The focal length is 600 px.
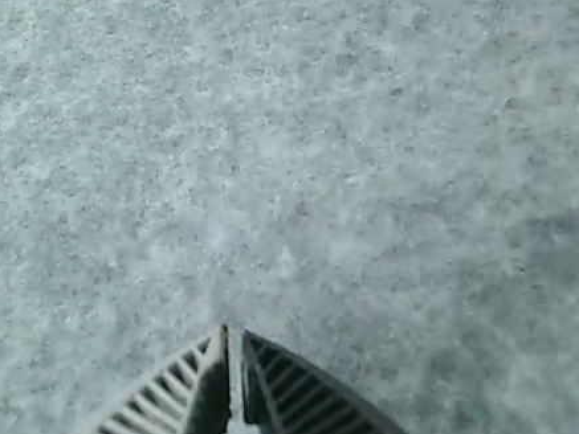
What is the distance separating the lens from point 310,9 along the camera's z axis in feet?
0.756

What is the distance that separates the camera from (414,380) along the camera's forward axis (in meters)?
0.166

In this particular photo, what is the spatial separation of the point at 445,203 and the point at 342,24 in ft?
0.270

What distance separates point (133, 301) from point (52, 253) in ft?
0.116

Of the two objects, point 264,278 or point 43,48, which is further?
point 43,48

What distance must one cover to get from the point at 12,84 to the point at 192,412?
18.3 cm

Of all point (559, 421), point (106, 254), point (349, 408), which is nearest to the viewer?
point (349, 408)

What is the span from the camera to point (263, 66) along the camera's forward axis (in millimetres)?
222

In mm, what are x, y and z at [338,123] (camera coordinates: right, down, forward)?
(17, -32, 207)

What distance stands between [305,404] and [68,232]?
132 millimetres

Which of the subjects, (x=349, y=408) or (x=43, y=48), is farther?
(x=43, y=48)

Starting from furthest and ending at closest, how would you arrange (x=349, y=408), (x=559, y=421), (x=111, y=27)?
(x=111, y=27)
(x=559, y=421)
(x=349, y=408)

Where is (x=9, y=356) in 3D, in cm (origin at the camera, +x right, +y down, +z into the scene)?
(-8.8, 4.4, 18.8)

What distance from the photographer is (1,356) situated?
18.9cm

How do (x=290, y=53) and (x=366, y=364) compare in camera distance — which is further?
(x=290, y=53)

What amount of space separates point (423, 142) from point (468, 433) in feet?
0.303

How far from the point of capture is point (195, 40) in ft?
0.763

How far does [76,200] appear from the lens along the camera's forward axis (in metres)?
0.210

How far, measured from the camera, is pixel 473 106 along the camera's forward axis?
0.201 m

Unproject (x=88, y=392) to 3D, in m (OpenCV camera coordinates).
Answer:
(-0.061, 0.053, 0.179)

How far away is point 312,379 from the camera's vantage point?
0.356 feet

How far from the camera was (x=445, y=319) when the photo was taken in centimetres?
17.2
